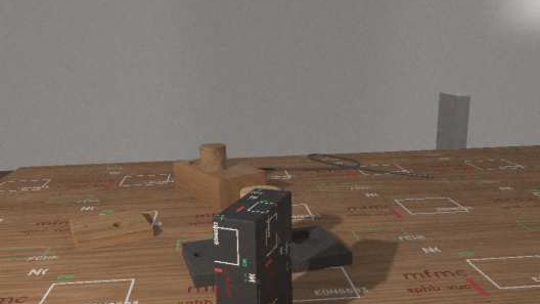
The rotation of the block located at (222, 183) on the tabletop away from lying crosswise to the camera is 53°.
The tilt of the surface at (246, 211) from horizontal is 0°.
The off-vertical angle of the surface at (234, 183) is 0°.
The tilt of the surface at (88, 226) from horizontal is 0°.
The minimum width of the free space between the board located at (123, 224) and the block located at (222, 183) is 8.1 centimeters.
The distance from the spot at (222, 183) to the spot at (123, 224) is 11.5 centimeters.
